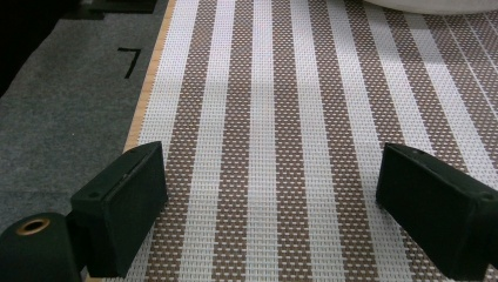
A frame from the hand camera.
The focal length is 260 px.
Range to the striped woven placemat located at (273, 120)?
11.6 centimeters

